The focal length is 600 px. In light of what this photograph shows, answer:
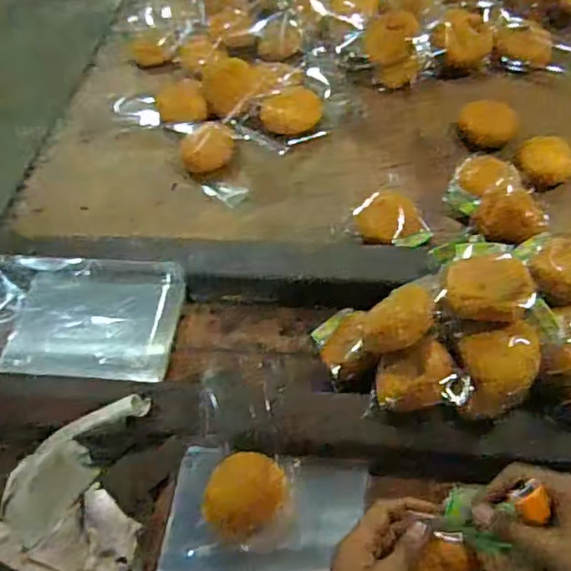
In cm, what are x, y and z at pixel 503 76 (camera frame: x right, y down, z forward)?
(33.4, -31.6, 88.2)

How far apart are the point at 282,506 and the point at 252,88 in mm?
595

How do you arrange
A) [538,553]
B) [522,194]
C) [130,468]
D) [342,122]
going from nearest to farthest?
[538,553], [130,468], [522,194], [342,122]

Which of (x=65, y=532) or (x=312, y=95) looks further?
(x=312, y=95)

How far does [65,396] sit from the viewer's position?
0.784 meters

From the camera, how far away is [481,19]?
876 mm

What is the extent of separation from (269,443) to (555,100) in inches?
25.43

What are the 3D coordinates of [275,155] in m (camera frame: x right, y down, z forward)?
(-0.008, -0.181, 0.863)

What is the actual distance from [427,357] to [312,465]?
15.8 centimetres

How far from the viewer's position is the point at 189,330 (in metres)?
0.721

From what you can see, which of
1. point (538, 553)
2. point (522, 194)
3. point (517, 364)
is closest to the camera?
point (538, 553)

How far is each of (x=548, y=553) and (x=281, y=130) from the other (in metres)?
0.663

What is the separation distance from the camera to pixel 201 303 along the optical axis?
733 mm

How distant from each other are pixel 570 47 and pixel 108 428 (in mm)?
823

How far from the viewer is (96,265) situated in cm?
72.5

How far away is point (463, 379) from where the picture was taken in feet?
1.786

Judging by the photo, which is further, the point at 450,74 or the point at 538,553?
the point at 450,74

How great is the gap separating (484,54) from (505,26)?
5.9 cm

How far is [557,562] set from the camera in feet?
1.214

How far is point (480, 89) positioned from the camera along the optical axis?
88.0 centimetres

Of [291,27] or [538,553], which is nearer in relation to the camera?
[538,553]

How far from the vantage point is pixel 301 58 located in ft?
3.007

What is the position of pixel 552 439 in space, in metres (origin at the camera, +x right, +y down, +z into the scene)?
(0.258, 0.149, 0.547)
